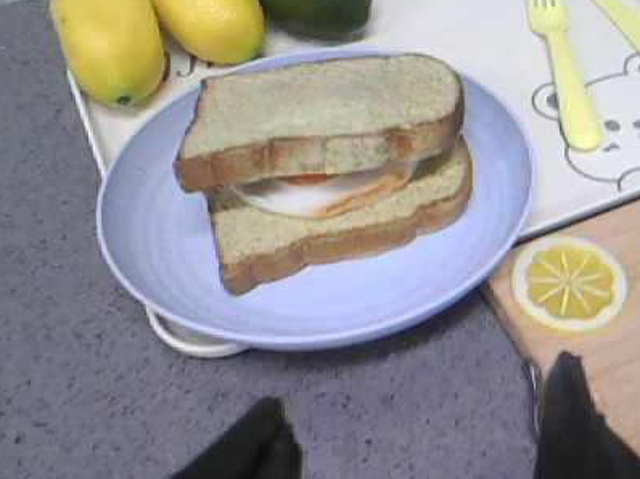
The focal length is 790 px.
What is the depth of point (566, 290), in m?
0.388
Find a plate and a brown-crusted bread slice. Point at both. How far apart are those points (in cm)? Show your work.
Plate: pixel (151, 225), depth ≈ 41.7 cm
Brown-crusted bread slice: pixel (338, 114), depth ≈ 38.7 cm
Difference across the image ≈ 11.4 cm
Depth difference = 41.7 - 38.7 = 3.0 cm
Straight-line distance = sqrt(difference across the image^2 + depth difference^2) = sqrt(11.4^2 + 3.0^2) = 11.8 cm
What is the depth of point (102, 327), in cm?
40.2
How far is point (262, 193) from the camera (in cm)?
39.6
